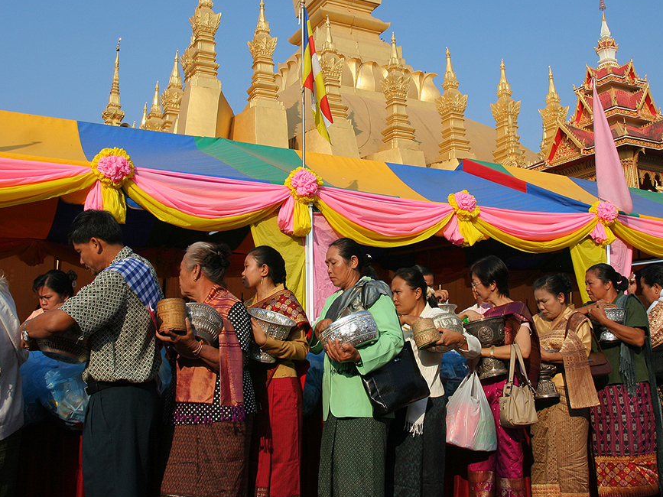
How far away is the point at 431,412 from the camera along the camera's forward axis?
296 cm

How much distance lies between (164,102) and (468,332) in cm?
1370

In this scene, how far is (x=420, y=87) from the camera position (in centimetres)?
2313

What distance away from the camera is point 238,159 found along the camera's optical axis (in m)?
5.81

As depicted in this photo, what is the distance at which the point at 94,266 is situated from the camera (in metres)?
2.52

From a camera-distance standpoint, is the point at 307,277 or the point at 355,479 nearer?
the point at 355,479

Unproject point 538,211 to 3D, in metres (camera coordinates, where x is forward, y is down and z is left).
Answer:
(6.35, -0.37, -2.05)

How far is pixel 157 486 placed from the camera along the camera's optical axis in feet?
9.04

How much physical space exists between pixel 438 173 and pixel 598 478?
4153 millimetres

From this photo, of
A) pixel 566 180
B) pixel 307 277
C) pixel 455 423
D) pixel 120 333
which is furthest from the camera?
pixel 566 180

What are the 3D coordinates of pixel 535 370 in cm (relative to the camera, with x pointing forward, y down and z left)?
(333, 63, -106)

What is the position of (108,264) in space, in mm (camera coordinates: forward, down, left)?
(2530, 65, 875)

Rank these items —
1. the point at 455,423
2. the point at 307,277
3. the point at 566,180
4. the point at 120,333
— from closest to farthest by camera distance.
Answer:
the point at 120,333, the point at 455,423, the point at 307,277, the point at 566,180

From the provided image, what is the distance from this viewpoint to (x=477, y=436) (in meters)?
3.14

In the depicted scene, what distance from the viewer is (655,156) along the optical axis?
56.6 ft

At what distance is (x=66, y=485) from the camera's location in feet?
9.93

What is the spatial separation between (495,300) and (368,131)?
15.4m

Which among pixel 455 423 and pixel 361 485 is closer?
pixel 361 485

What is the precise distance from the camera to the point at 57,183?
4.44m

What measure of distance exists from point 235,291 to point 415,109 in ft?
47.1

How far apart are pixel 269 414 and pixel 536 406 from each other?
1.47m

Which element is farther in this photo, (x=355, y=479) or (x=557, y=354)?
(x=557, y=354)

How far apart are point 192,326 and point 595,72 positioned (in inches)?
765
